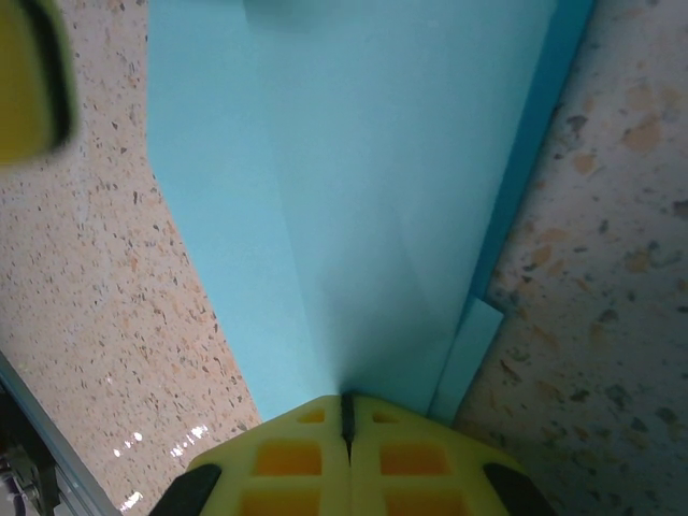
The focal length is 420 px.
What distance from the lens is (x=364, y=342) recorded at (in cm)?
8.5

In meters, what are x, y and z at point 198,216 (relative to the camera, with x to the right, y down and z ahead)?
(-0.039, -0.012, 0.112)

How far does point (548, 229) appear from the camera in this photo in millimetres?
61

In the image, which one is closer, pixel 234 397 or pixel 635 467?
pixel 635 467

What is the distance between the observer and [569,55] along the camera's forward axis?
53 millimetres

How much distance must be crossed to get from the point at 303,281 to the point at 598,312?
56mm

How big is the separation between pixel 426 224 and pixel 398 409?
38mm

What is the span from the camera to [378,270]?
3.10 inches

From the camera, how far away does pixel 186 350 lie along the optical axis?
134 millimetres

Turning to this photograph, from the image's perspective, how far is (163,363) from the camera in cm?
14.6

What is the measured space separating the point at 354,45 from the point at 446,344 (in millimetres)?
54

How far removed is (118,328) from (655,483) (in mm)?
168

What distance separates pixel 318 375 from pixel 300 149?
50 millimetres

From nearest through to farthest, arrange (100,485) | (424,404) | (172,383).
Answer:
(424,404), (172,383), (100,485)

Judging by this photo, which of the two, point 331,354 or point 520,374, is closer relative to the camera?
point 520,374

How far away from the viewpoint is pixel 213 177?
103 millimetres

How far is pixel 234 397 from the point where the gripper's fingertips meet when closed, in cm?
4.6

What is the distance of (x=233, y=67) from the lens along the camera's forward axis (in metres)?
0.090

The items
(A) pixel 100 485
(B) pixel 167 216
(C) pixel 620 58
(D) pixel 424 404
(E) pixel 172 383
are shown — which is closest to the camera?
(C) pixel 620 58

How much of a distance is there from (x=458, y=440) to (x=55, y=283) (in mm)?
199

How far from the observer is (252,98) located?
0.291 feet

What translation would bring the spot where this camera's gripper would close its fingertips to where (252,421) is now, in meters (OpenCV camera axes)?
(-0.029, 0.012, 0.029)

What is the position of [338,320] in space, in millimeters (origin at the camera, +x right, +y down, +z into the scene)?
(-2, 12, 89)

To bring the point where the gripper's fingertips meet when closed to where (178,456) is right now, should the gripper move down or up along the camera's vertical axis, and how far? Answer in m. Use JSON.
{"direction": "down", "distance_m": 0.039}

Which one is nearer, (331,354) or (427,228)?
(427,228)

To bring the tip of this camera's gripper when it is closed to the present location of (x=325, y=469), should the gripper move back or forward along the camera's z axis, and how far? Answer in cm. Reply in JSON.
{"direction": "back", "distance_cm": 3.0}

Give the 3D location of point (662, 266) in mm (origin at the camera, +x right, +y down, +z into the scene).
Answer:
(41, 0, 53)
